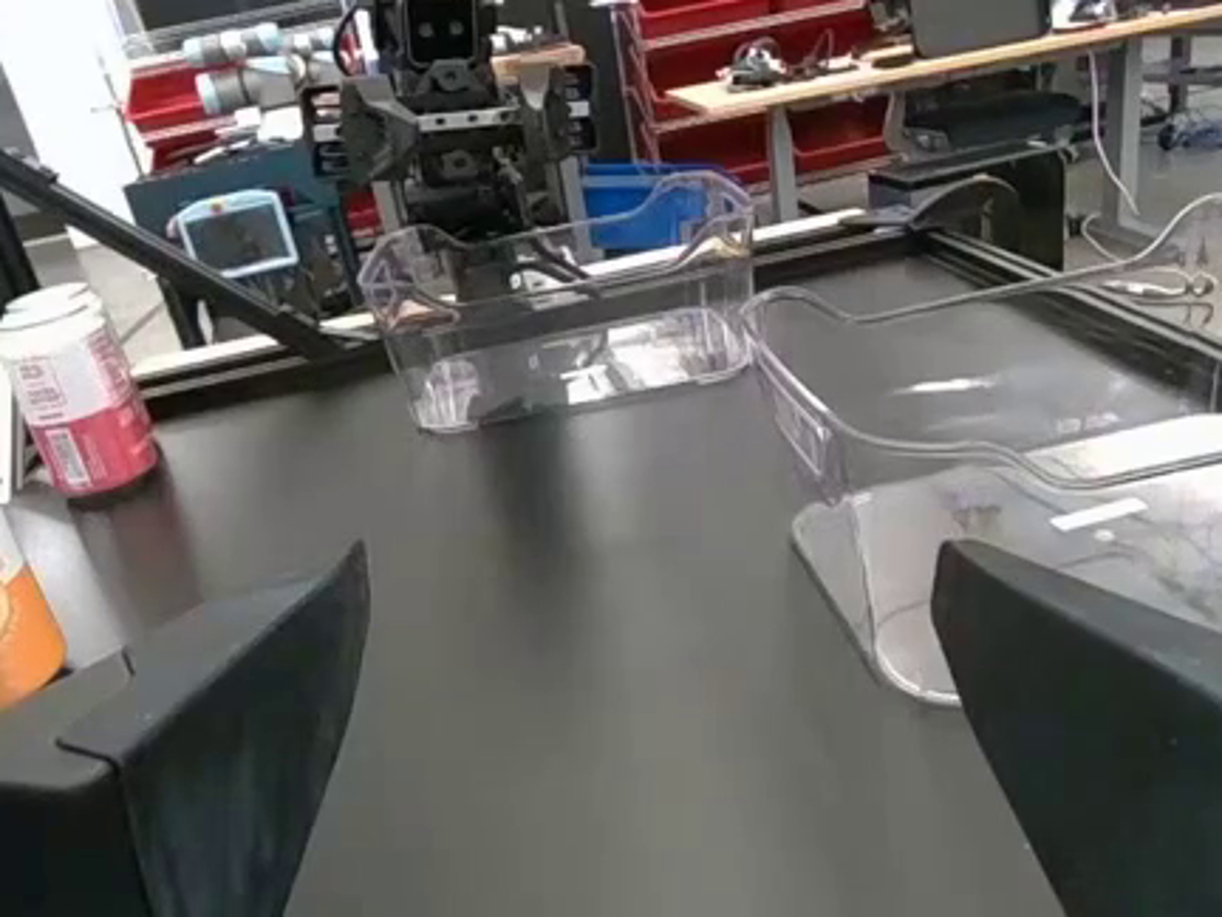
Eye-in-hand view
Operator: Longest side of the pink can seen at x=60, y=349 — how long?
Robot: About 0.142 meters.
